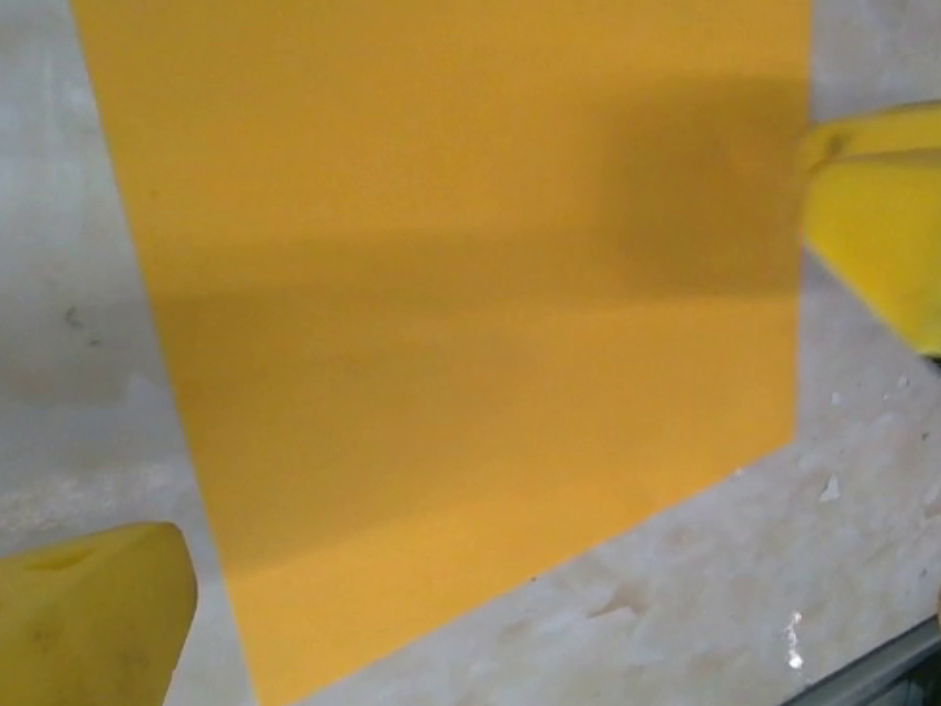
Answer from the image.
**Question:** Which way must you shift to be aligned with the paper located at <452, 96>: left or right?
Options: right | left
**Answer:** left

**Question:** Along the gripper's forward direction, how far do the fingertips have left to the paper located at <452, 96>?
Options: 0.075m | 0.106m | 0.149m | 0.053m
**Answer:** 0.106m

